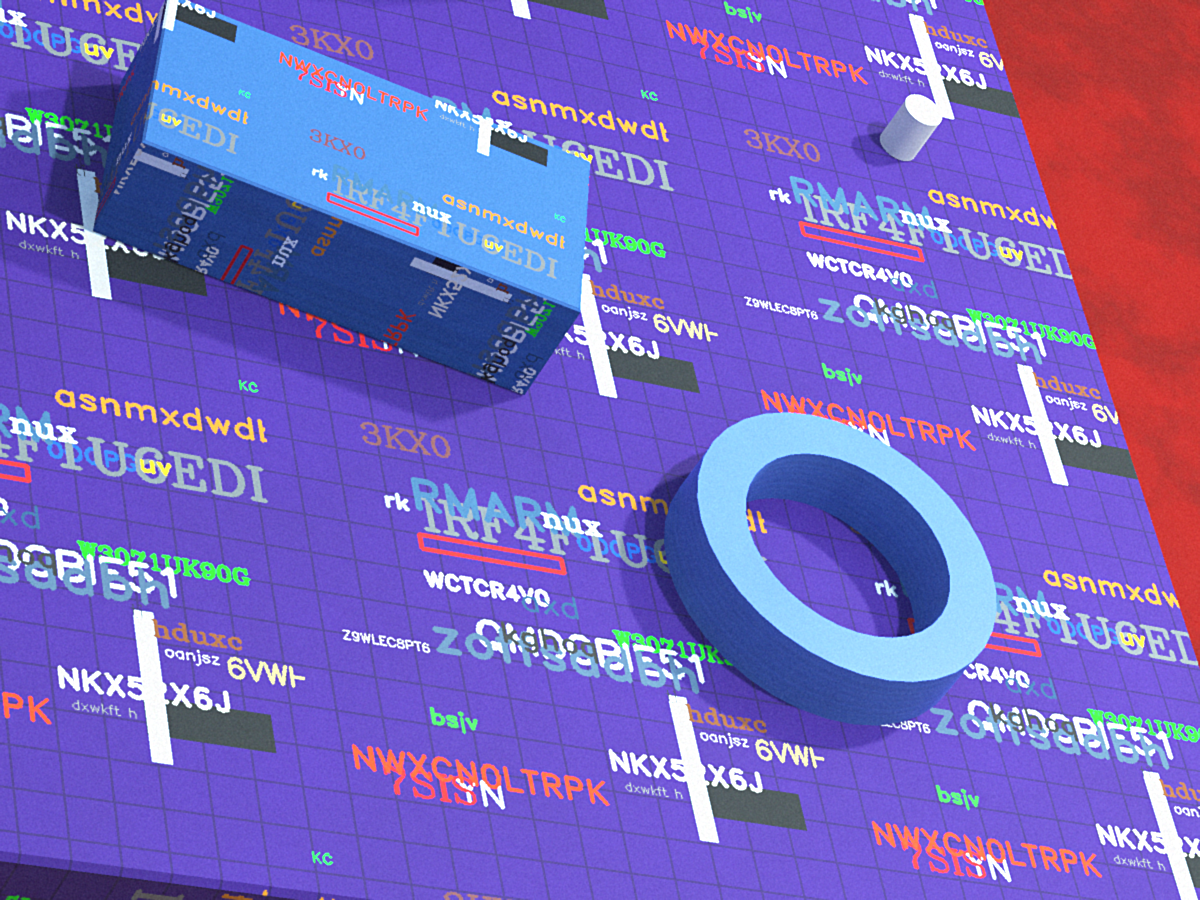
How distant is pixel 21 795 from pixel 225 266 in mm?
234

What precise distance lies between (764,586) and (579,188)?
0.15 meters

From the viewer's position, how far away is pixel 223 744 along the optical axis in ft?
4.04

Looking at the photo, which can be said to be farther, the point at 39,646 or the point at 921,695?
the point at 921,695

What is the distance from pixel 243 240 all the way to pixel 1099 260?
1500 mm

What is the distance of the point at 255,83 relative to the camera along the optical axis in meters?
1.36

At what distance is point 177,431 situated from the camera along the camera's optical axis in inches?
51.40

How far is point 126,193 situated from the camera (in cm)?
133.3

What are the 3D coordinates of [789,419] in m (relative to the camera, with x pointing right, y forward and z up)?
(0.063, 1.405, 0.010)

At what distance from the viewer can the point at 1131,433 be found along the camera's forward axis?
267.2 cm

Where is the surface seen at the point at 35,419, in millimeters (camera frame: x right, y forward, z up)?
(-171, 1281, 9)

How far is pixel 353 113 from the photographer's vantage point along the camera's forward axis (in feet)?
4.50

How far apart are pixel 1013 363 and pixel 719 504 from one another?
20.1 centimetres

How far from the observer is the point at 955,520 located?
4.627 feet

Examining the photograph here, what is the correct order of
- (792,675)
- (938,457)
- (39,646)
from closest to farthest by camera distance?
(39,646), (792,675), (938,457)

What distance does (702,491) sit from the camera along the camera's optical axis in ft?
4.47

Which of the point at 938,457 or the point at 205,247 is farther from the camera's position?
the point at 938,457

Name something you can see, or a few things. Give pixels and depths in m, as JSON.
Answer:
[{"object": "box", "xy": [345, 196], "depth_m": 1.344}, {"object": "cap", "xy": [910, 127], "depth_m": 1.559}]
